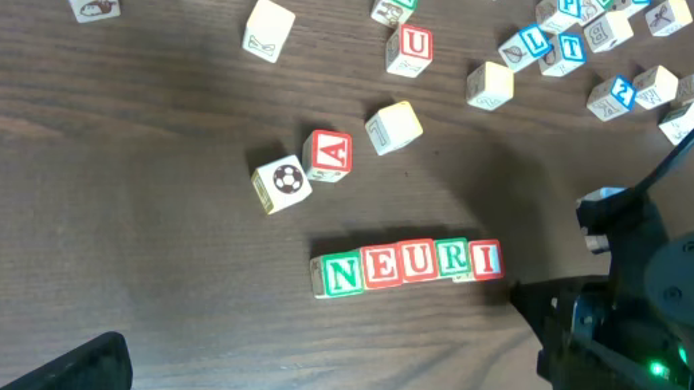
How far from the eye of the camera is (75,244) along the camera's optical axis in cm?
27.5

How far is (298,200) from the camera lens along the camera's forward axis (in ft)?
1.093

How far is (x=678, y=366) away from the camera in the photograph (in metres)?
0.236

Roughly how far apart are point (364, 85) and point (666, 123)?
364 mm

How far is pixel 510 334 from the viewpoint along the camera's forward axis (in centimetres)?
37.1

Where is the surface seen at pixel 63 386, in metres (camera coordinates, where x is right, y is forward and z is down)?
(-0.050, 0.074, 0.034)

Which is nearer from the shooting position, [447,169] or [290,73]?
[290,73]

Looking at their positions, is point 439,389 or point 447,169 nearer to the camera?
point 439,389

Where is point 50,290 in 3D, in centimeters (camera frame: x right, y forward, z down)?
(-18.5, 26.4, 5.9)

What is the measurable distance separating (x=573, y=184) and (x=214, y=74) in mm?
353

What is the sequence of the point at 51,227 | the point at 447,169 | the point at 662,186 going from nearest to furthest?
1. the point at 51,227
2. the point at 447,169
3. the point at 662,186

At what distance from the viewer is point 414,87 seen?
397 mm

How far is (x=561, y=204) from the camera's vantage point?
0.425m

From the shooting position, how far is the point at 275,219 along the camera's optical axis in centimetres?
32.4

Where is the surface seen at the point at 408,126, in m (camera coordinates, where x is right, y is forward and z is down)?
(0.049, 0.348, -0.054)

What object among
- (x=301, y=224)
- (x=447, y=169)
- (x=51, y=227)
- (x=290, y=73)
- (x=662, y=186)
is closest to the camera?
(x=51, y=227)

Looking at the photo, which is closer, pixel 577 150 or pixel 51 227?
pixel 51 227

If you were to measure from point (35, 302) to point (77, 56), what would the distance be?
169mm

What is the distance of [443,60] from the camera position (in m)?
0.416

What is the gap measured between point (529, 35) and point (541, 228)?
0.607ft

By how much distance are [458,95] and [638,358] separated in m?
0.255

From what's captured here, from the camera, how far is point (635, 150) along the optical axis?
48.1 cm

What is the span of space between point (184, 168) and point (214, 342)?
0.405ft
